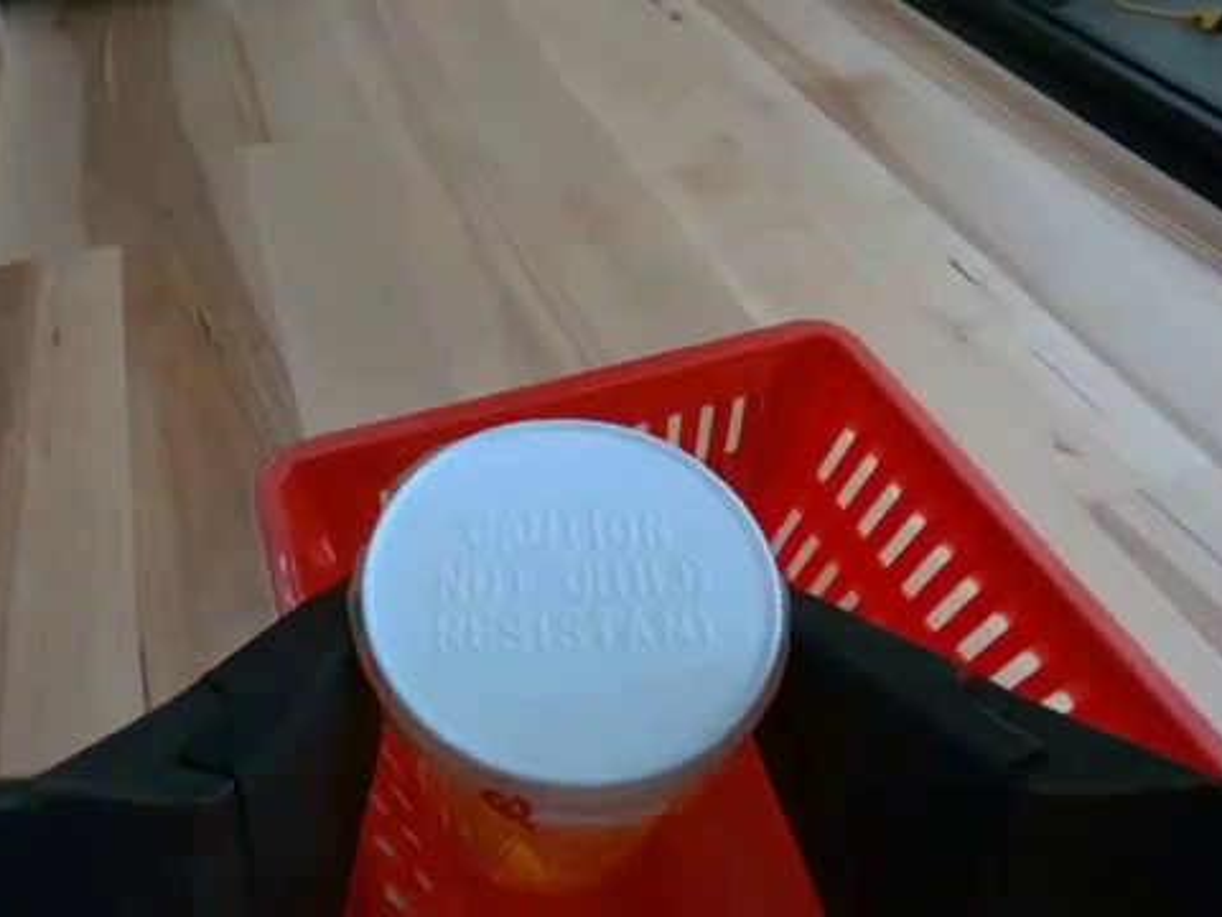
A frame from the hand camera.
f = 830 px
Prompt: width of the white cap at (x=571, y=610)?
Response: approx. 1.8 inches

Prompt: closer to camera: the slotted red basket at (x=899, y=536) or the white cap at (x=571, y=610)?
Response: the white cap

